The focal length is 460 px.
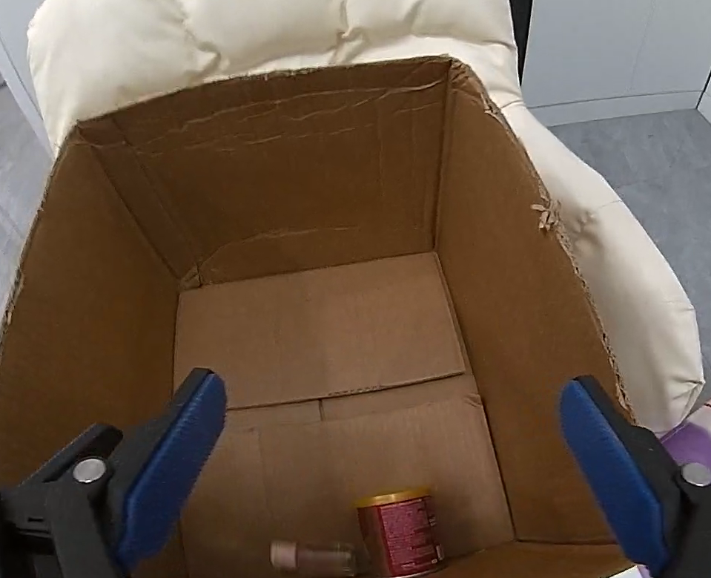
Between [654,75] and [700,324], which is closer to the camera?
[700,324]

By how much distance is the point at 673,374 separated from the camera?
26.5 cm

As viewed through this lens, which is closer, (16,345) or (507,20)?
(16,345)

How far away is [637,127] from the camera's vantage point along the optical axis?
111.4 cm

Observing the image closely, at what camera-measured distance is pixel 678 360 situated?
0.860 ft

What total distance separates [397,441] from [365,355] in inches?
3.15

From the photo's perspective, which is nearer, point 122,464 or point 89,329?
point 122,464

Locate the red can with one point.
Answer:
(401, 535)

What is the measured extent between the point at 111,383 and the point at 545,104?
1180mm

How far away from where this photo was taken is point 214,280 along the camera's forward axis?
0.441 metres

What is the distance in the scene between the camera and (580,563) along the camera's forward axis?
150 mm

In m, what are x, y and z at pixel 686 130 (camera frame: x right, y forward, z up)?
(1.032, 1.091, 0.478)

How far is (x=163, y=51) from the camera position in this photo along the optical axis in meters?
0.380

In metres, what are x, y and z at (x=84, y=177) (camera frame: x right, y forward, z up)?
(-0.192, 0.274, 0.073)

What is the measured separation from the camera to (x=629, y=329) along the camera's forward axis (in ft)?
0.966

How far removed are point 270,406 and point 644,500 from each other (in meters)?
0.343

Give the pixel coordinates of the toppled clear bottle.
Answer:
(314, 556)

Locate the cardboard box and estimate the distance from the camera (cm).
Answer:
(92,318), 27.1 cm

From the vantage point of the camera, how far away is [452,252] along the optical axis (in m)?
0.382

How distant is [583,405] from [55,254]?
0.279 metres
